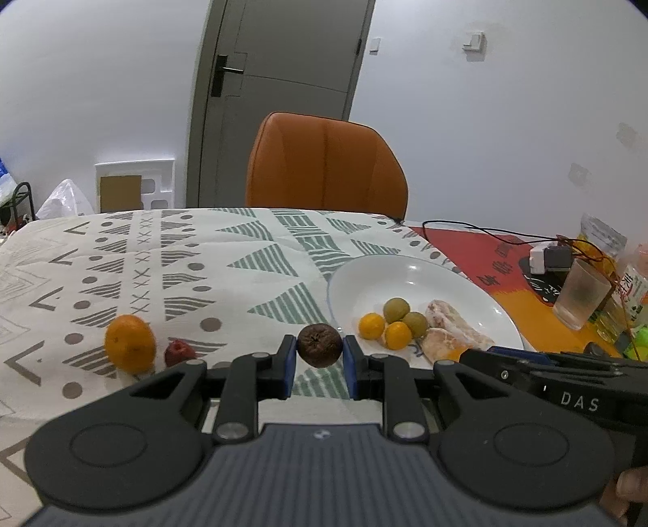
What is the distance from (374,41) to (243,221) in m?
1.570

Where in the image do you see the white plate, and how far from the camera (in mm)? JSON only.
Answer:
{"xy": [405, 266], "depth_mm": 351}

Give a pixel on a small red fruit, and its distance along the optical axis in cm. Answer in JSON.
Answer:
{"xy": [179, 353], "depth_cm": 19.7}

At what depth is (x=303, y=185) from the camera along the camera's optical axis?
74.9 cm

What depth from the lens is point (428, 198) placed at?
1.174 meters

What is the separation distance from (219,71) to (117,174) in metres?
0.757

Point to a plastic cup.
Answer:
[581,294]

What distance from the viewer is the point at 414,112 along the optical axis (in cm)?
116.7

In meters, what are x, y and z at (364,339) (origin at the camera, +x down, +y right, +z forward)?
(0.062, 0.038, 0.266)

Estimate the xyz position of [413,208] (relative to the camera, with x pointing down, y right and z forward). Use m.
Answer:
(-0.274, 0.402, 1.264)

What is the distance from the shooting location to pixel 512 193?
0.809m

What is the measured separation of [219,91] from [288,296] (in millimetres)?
1468

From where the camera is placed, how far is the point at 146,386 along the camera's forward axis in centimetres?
7.5

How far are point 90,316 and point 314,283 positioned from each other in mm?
238

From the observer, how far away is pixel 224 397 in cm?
7.4

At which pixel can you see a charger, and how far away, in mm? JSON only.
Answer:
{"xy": [547, 258], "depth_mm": 511}

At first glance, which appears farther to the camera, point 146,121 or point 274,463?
point 146,121

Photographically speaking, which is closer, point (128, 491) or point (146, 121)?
point (128, 491)

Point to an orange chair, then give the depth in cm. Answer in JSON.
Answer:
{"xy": [324, 162], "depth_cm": 78.5}

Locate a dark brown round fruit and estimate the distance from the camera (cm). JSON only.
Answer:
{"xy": [319, 343], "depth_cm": 13.9}

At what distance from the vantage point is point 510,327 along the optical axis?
10.86 inches

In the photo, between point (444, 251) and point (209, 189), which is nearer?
point (444, 251)

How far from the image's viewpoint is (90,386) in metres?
0.163
